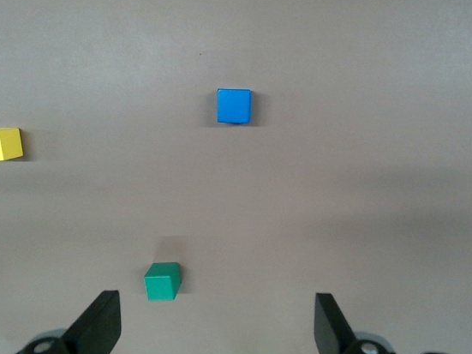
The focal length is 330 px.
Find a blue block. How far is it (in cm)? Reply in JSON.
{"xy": [234, 101], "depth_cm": 49.6}
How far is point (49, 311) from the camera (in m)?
0.665
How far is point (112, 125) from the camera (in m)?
0.564
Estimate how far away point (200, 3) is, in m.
0.509
